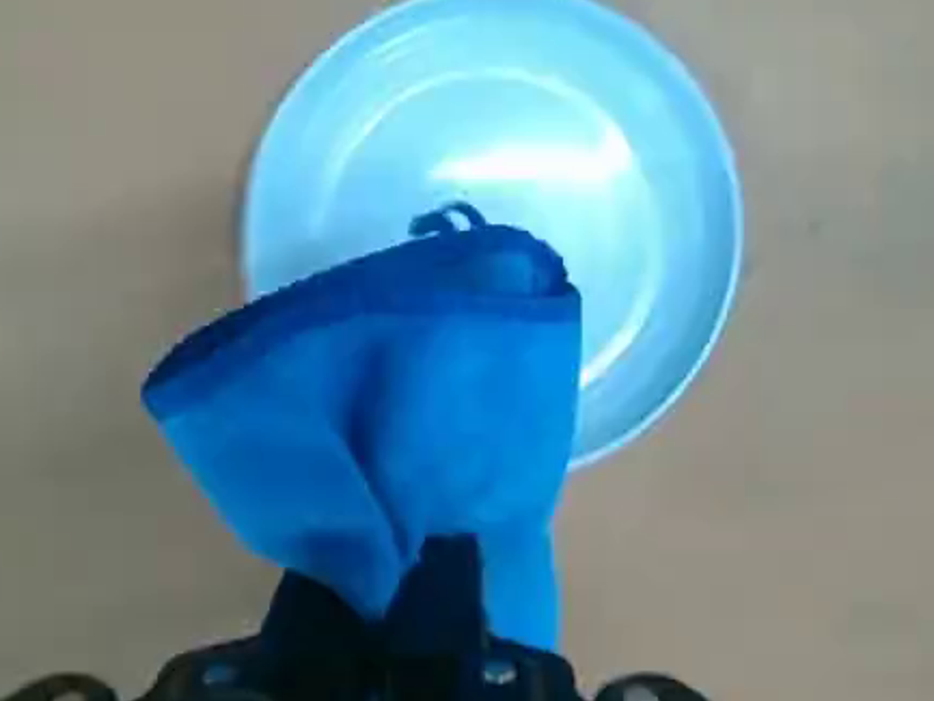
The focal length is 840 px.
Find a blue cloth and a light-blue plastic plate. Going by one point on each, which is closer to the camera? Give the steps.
Blue cloth: at (382, 406), depth ~ 14.2 cm
Light-blue plastic plate: at (516, 102), depth ~ 34.2 cm
Comparison: 14.2 < 34.2
Closer: blue cloth
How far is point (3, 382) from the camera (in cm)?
35.6
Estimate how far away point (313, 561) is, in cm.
13.5
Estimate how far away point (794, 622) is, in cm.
39.1
